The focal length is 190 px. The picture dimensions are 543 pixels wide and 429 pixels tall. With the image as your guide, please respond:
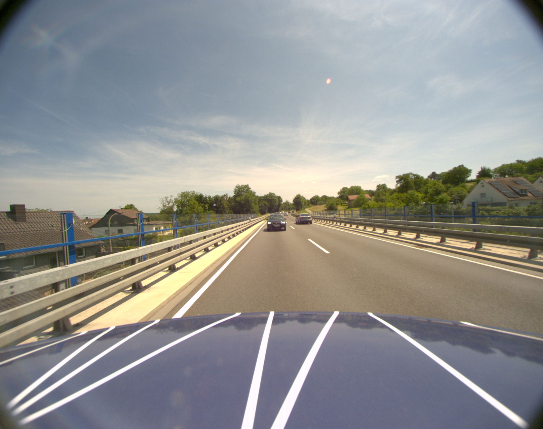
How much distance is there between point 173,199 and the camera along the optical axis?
79.8m

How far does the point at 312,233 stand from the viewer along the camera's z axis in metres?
14.4

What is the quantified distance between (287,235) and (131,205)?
3346 inches

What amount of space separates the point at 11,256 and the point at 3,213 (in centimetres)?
611

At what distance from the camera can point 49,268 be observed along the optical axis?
16.2m

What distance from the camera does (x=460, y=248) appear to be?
695cm

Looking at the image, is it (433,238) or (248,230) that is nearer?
(433,238)

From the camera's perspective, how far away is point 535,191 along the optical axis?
40719 mm

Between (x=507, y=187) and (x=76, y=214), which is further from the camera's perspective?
(x=507, y=187)

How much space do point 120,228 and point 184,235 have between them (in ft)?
101

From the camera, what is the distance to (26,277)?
586 inches

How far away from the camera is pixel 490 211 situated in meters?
37.8

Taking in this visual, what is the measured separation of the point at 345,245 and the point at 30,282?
20.5 metres

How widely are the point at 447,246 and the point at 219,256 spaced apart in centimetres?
893

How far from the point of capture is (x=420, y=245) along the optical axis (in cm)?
805

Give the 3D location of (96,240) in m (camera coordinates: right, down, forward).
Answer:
(-18.70, 2.54, 20.27)

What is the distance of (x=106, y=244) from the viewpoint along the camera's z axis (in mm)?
4376

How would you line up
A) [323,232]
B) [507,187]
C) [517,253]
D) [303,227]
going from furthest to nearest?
[507,187] → [303,227] → [323,232] → [517,253]

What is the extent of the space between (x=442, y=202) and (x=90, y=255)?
60.5 meters

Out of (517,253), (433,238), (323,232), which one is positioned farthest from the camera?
(323,232)

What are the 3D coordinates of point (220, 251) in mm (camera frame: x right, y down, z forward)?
(-2335, 1535, 8518)

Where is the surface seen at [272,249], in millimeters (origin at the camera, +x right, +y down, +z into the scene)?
(-20, 1544, 8913)

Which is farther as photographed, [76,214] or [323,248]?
[76,214]
